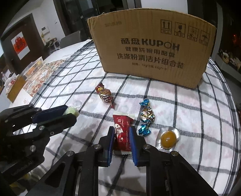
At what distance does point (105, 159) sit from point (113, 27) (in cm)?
18.7

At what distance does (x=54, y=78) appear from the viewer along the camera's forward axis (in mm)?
301

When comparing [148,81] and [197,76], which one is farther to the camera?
[148,81]

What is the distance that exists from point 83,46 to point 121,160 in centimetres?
61.7

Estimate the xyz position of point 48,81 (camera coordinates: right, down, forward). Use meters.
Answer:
(-0.316, -0.098, 0.303)

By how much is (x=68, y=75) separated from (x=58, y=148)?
24.9cm

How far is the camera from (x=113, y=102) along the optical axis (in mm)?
177

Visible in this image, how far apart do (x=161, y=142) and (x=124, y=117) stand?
64 millimetres

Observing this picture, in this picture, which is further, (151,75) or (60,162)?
(151,75)

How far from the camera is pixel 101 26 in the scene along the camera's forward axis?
123mm

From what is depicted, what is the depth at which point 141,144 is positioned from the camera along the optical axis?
0.269 ft

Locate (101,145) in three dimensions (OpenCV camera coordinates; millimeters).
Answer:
(-19, 40, 82)

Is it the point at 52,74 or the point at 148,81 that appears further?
the point at 52,74

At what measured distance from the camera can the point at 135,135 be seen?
3.81 inches

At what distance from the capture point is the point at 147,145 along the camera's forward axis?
7.8 centimetres

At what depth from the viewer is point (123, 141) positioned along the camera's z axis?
108 millimetres

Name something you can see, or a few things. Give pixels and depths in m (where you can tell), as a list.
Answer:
- red-gold candy (104, 96): 0.168 m
- orange blister-packed sweet (168, 139): 0.110 m
- patterned mat (43, 78): 0.349 m
- red snack packet (122, 131): 0.114 m
- blue-gold candy (146, 116): 0.134 m
- white basket (34, 67)

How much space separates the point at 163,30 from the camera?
0.319ft
